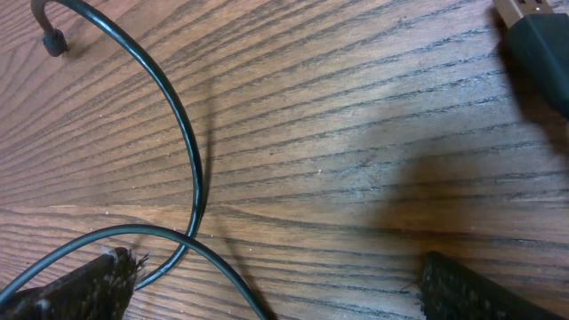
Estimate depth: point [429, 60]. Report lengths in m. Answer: 0.097 meters, roughly.
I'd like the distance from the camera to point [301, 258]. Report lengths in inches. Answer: Close to 4.6 inches.
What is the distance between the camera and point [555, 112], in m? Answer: Approximately 0.083 meters.
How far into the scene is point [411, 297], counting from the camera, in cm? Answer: Its depth is about 10.0 centimeters.
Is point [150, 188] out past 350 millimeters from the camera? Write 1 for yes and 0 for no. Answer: 0
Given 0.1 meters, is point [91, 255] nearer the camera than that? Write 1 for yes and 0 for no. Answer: 0
